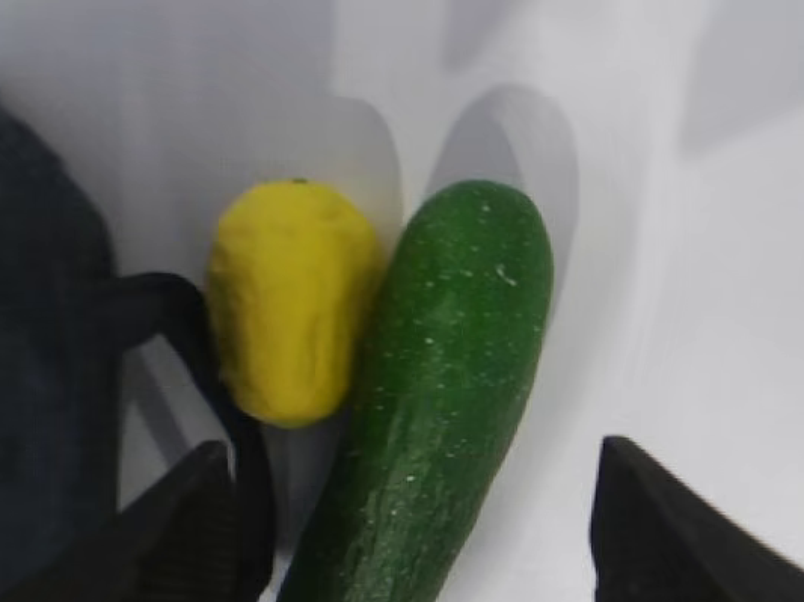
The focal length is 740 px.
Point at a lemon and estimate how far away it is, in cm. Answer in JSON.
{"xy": [296, 267], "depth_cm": 19.5}
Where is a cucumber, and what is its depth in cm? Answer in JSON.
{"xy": [453, 340], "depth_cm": 17.9}
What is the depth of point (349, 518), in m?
0.200
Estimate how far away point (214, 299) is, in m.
0.209
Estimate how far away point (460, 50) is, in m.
0.202
